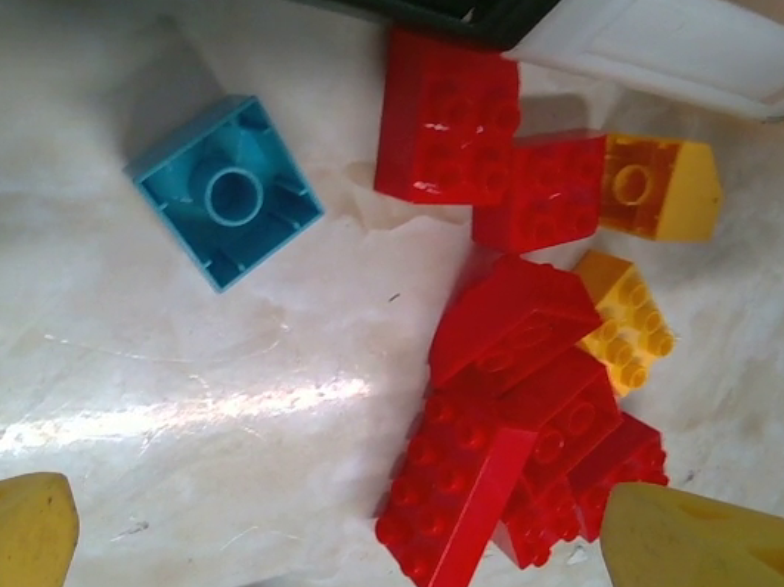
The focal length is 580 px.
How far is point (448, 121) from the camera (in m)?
0.15
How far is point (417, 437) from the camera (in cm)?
20.0
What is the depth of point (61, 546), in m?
0.09
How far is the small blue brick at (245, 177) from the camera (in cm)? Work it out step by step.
Real span ≈ 3.1 cm
Opposite edges: (171, 230), (286, 149)
Span in the image = sqrt((286 - 171)^2 + (230 - 149)^2) = 141 px
Distance from the camera = focal length * real span / span in the image = 580 * 3.1 / 141 = 12.8 cm
